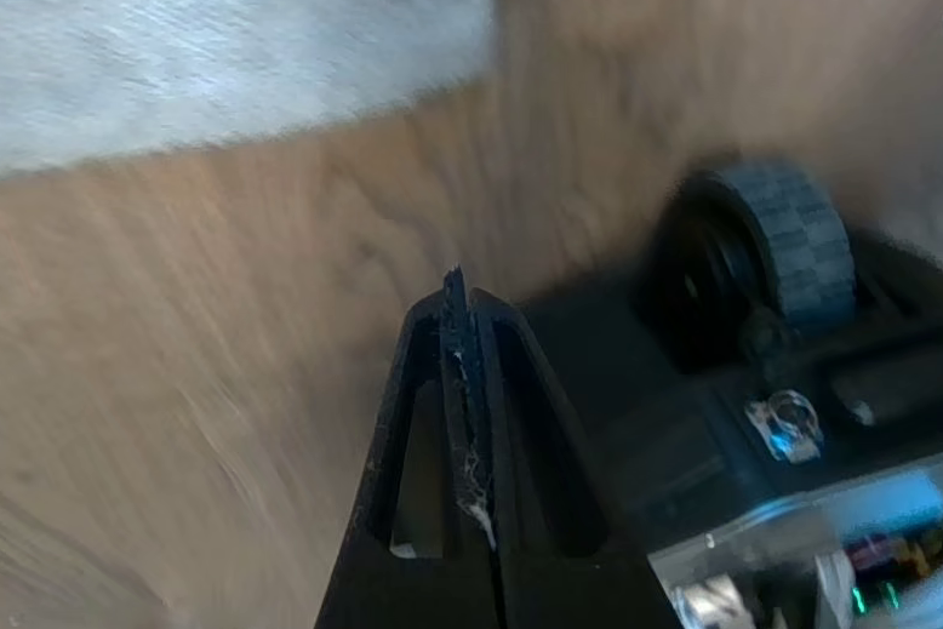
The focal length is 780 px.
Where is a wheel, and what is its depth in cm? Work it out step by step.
Location: (752, 250)
Opposite edges: (639, 292), (843, 225)
Span in the image = sqrt((843 - 639)^2 + (292 - 225)^2) = 215 px
Actual span ≈ 13.5 cm
Distance = focal length * actual span / span in the image = 780 * 13.5 / 215 = 49.0 cm
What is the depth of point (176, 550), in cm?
79.2
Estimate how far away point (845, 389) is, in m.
0.397
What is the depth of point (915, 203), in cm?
64.3
